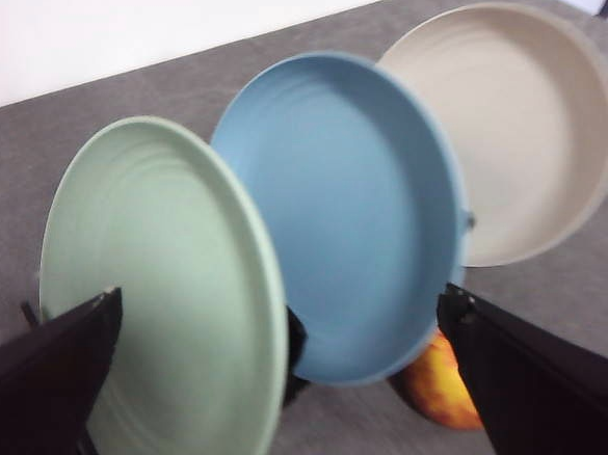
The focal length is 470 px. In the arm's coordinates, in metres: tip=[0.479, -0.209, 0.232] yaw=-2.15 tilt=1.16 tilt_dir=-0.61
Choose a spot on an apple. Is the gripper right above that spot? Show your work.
Apple: pixel (441, 387)
Spot straight below the gripper: (271, 423)
Offset right in the image ≈ 0.105 m
Offset up in the image ≈ 0.053 m
Image right, in the arm's axes = (cos(yaw), sin(yaw)) = (cos(-2.15), sin(-2.15)) = (-0.547, -0.837)
Image up, in the arm's axes = (-sin(yaw), cos(yaw)) = (0.837, -0.547)
Move = offset right * image right + offset up * image up = 0.105 * (-0.547, -0.837) + 0.053 * (0.837, -0.547) = (-0.013, -0.117) m
New position = tip + move = (0.479, -0.209) + (-0.013, -0.117) = (0.466, -0.326) m
Length of the move = sqrt((-0.013)^2 + (-0.117)^2) = 0.118 m
Lined up (within 0.02 m)? 0.118 >= 0.02, so no
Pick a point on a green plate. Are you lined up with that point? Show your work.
Green plate: pixel (156, 288)
Spot straight below the gripper: (271, 423)
Offset right in the image ≈ -0.063 m
Offset up in the image ≈ 0.076 m
Image right, in the arm's axes = (cos(yaw), sin(yaw)) = (cos(-2.15), sin(-2.15)) = (-0.547, -0.837)
Image up, in the arm's axes = (-sin(yaw), cos(yaw)) = (0.837, -0.547)
Move = offset right * image right + offset up * image up = -0.063 * (-0.547, -0.837) + 0.076 * (0.837, -0.547) = (0.098, 0.011) m
New position = tip + move = (0.479, -0.209) + (0.098, 0.011) = (0.577, -0.198) m
Length of the move = sqrt(0.098^2 + 0.011^2) = 0.099 m
Lined up (within 0.02 m)? 0.099 >= 0.02, so no
